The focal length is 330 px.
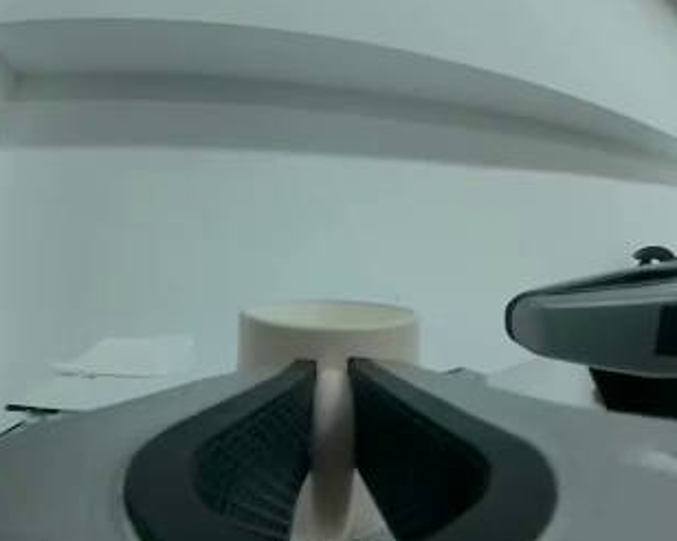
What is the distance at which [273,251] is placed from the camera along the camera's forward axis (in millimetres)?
583

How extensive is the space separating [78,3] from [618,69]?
149.5 cm

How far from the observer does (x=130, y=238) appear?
50.4 centimetres

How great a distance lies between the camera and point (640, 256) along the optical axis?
0.79m

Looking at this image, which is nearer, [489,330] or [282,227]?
[282,227]

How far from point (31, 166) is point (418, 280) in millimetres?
771

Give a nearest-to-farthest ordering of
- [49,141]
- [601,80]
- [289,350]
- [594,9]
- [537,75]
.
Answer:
1. [289,350]
2. [49,141]
3. [537,75]
4. [601,80]
5. [594,9]

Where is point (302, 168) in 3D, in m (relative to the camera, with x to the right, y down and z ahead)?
(-0.069, -0.192, 0.600)

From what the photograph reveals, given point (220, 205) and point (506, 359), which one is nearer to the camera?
point (220, 205)

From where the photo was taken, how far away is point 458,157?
718 mm

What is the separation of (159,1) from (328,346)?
559 mm

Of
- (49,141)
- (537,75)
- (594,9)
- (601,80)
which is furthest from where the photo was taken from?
(594,9)

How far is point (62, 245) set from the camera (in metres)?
0.47

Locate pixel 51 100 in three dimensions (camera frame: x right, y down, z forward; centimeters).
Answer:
(-54.1, -28.9, 44.2)

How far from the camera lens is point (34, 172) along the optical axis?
44.1 cm

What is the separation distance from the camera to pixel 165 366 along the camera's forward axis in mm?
305

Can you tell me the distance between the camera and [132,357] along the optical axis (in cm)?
31.6

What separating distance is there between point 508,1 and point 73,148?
41.31 inches

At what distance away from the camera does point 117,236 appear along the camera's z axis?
1.632ft

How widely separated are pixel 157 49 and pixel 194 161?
0.686ft

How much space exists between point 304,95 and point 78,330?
60.2 centimetres

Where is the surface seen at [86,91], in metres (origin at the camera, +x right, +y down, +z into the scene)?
(-0.475, -0.311, 0.463)
